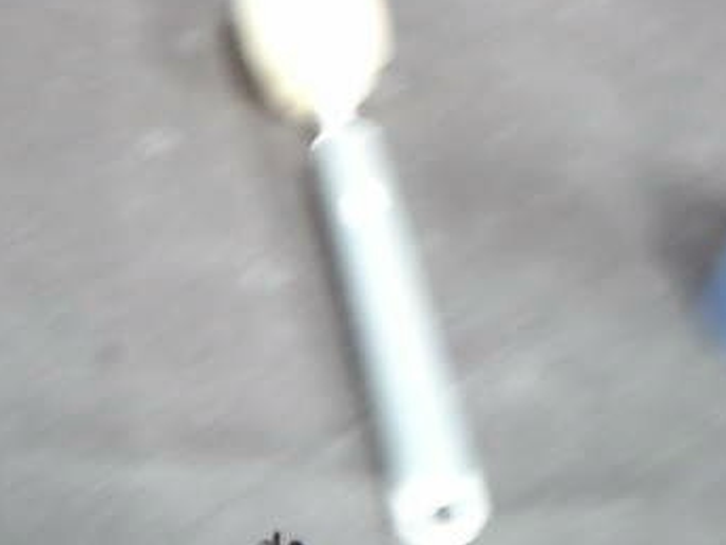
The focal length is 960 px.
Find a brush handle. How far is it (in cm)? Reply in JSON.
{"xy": [435, 480], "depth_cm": 24.8}
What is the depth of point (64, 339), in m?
0.260
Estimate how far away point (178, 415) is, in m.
0.253
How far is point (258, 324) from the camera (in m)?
0.289
